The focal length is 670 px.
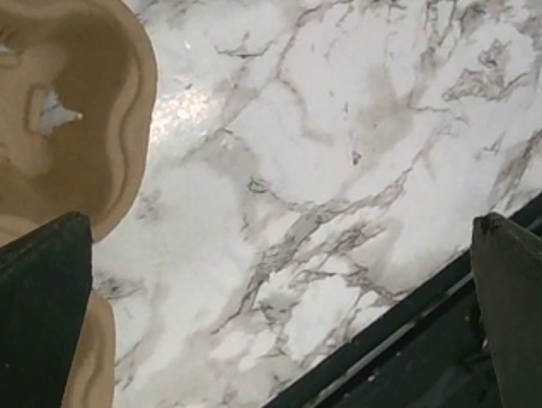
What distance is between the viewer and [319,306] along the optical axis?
0.401 meters

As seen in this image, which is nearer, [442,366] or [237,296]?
[237,296]

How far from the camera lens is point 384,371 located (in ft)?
1.471

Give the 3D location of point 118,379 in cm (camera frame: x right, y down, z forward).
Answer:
(-7.3, 8.4, 33.5)

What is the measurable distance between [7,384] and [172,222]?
220 mm

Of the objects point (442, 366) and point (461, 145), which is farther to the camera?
point (442, 366)

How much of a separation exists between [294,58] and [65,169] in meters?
0.135

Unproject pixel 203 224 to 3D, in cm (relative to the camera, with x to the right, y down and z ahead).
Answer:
(-3.4, 1.0, 34.2)

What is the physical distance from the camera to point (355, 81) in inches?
14.84

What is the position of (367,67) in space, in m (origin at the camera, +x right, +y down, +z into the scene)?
(0.056, -0.079, 0.380)

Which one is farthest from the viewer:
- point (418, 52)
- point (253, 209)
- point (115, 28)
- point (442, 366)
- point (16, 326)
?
point (442, 366)

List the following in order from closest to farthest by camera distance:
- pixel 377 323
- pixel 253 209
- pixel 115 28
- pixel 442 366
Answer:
1. pixel 115 28
2. pixel 253 209
3. pixel 377 323
4. pixel 442 366

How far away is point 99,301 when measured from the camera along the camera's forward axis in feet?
0.891

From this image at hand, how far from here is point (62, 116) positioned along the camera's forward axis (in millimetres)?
287

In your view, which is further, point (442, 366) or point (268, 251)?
point (442, 366)

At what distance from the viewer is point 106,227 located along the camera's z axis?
0.874ft

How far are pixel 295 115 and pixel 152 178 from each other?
0.087m

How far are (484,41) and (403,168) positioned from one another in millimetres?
107

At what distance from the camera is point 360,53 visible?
375mm

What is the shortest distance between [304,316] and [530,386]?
0.939ft

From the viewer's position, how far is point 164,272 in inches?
13.20

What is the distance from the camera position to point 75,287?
142mm

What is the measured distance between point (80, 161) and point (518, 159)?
0.334 m
